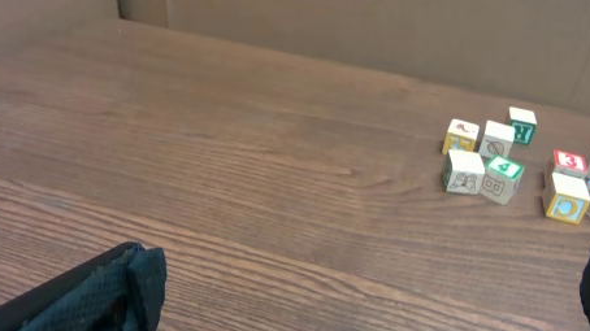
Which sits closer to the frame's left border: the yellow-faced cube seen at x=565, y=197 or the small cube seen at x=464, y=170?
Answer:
The small cube
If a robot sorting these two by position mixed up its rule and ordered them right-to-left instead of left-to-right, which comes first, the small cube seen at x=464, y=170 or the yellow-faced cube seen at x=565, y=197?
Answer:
The yellow-faced cube
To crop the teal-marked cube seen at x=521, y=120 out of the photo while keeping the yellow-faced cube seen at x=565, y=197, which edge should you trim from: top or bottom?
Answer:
Top
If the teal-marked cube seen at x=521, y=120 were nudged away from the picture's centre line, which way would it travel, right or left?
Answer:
Right
